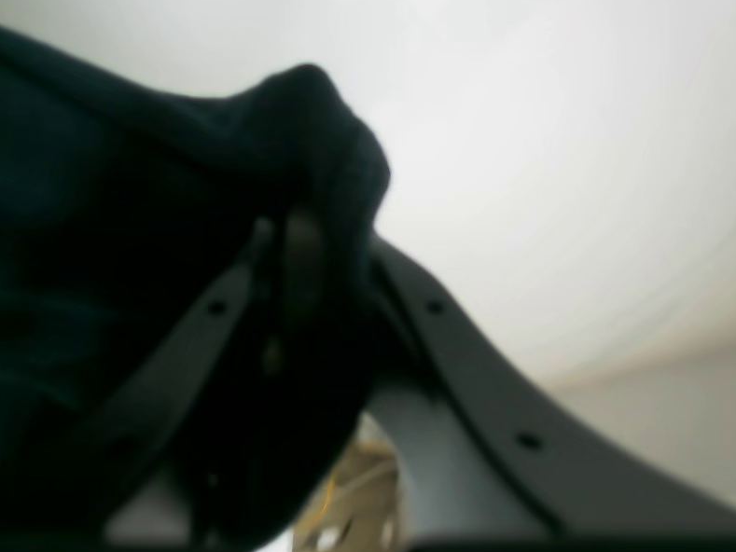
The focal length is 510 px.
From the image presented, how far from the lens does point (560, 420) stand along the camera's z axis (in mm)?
64

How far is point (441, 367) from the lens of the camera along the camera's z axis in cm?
7.1

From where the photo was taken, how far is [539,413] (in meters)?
0.06

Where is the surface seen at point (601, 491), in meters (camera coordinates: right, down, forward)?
(0.023, 0.021, 0.053)

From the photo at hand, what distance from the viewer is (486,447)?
5.8cm

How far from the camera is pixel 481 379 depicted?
0.07 m

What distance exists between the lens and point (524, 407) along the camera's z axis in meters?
0.07

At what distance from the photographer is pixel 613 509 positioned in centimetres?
5.1

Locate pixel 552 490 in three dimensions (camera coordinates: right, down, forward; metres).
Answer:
(0.018, 0.021, 0.053)

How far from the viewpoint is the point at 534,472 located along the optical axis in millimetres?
55

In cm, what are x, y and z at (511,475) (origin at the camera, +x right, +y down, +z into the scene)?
(1.5, 2.0, 5.4)

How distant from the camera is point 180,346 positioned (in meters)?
0.07
